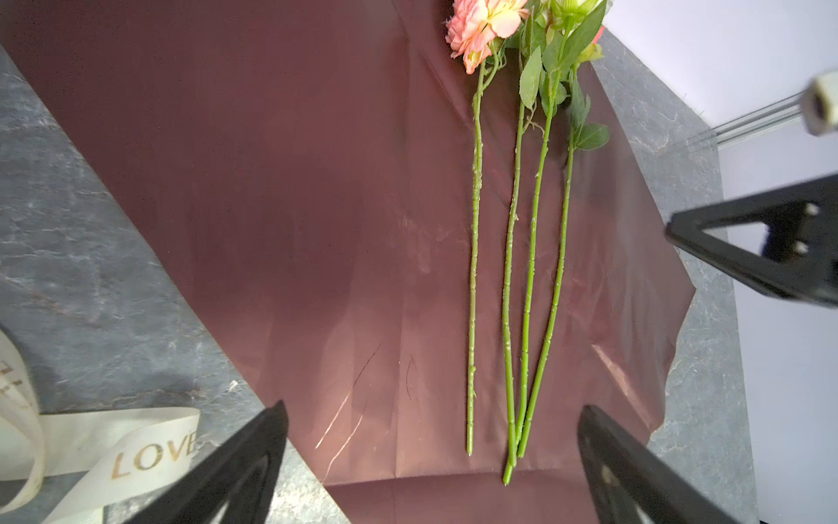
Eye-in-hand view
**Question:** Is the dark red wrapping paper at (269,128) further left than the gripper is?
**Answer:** Yes

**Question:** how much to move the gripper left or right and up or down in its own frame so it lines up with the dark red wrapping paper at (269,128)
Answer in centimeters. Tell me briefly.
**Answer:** You'd move 10.6 centimeters left and 7.1 centimeters up.

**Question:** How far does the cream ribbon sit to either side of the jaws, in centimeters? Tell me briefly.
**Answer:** Approximately 12.9 centimeters left.

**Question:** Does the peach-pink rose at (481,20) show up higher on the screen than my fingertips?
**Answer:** Yes.

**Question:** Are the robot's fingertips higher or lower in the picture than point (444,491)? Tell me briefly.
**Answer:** The robot's fingertips are higher in the picture.

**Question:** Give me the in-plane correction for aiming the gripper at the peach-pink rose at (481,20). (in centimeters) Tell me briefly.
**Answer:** Roughly 5.4 centimeters right and 14.5 centimeters up.

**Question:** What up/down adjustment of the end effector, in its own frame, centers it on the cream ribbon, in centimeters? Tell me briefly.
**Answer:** Estimate: 4.2 centimeters down.

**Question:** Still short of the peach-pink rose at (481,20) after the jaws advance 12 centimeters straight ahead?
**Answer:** Yes

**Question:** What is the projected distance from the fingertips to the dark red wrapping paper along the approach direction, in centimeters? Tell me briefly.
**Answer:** Approximately 16.1 centimeters.

